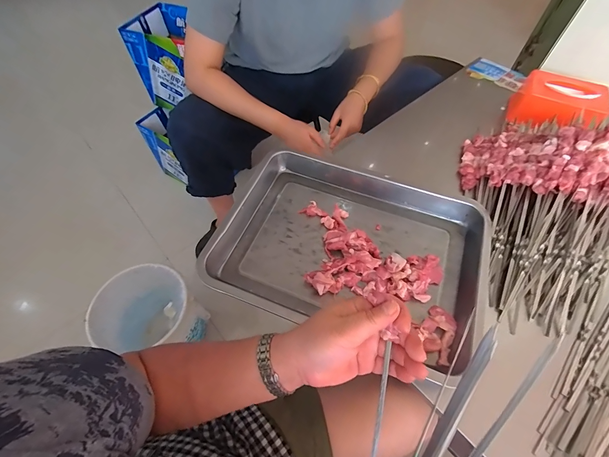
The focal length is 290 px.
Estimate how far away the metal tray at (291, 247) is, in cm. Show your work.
Endpoints: (228, 213), (484, 320)
Actual size ≈ 43.6 cm
Apparent size = √((484 - 228)² + (320 - 213)²) = 277 px
Distance = focal length × actual size / apparent size = 290 × 43.6 / 277 = 45.6 cm
